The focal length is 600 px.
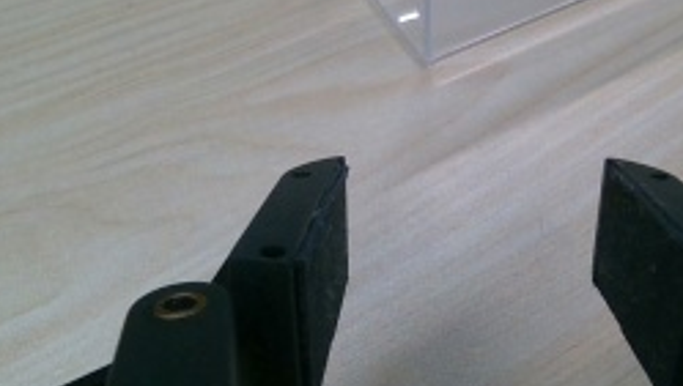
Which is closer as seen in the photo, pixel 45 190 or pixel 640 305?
pixel 640 305

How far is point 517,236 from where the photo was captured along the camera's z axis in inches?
5.58

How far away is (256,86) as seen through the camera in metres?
0.177

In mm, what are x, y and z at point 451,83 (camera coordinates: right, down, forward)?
(32, -32, 170)

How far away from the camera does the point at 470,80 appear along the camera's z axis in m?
0.170

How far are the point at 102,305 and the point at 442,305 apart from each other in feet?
0.256

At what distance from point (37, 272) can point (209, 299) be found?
0.320ft

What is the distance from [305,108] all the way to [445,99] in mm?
39

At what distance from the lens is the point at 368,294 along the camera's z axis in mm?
139

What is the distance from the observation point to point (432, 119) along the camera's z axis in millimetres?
164

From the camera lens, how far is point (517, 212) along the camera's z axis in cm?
14.5

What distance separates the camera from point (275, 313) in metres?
0.075

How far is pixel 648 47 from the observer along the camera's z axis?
17.0cm

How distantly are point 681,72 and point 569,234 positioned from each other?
2.67 inches

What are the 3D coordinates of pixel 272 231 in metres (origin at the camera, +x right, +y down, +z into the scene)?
(-0.009, 0.005, 0.080)

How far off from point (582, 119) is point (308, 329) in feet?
0.378

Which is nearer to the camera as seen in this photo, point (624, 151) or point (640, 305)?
point (640, 305)

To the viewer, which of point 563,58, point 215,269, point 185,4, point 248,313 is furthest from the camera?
point 185,4

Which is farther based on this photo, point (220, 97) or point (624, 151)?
point (220, 97)

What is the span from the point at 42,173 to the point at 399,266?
0.097 metres

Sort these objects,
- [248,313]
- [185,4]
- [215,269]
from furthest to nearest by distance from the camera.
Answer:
[185,4] > [215,269] > [248,313]

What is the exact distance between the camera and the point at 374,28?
18.5 centimetres

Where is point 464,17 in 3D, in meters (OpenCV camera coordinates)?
(0.035, -0.049, 0.164)
